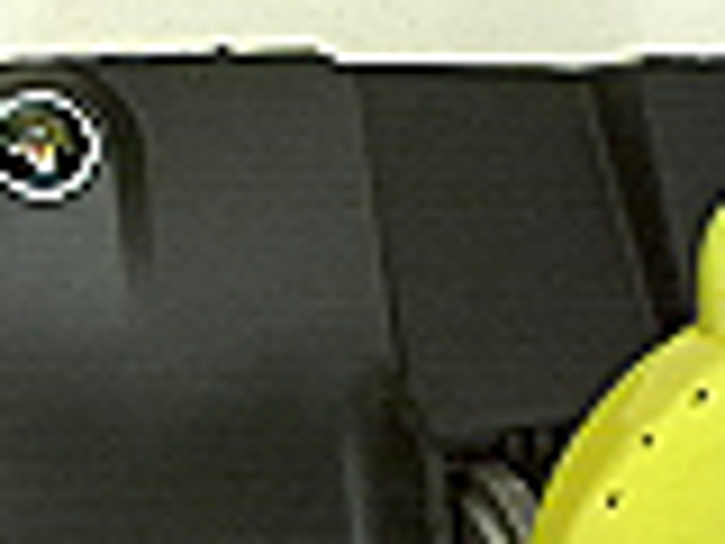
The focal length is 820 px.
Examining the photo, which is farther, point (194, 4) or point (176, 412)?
point (194, 4)

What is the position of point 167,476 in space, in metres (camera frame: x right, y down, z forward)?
(-0.095, 0.100, 0.404)

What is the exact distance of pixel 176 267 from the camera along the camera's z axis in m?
0.429

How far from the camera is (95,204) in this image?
42.5cm

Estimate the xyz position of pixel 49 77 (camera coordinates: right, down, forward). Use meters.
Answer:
(-0.161, -0.100, 0.429)

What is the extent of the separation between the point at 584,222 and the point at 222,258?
0.242 metres

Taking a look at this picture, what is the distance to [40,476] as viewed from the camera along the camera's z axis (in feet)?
1.294

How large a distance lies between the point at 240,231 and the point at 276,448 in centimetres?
11.6

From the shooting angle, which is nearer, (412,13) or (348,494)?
(348,494)

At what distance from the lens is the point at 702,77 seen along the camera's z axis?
0.547m

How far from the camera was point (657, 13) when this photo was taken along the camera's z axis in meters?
0.897

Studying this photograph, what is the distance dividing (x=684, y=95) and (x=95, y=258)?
1.261 ft

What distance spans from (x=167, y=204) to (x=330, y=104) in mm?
108

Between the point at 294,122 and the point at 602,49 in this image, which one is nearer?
the point at 294,122

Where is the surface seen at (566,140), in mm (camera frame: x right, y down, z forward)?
(137, -88, 553)

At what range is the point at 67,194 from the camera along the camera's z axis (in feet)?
1.381

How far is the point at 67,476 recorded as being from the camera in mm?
396

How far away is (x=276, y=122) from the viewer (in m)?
0.460

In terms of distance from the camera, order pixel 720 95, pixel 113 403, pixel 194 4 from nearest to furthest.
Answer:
pixel 113 403 < pixel 720 95 < pixel 194 4

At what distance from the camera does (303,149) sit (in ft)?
1.506

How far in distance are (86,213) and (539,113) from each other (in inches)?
11.87

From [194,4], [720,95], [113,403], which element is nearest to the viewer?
[113,403]

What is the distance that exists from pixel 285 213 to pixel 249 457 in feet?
0.431
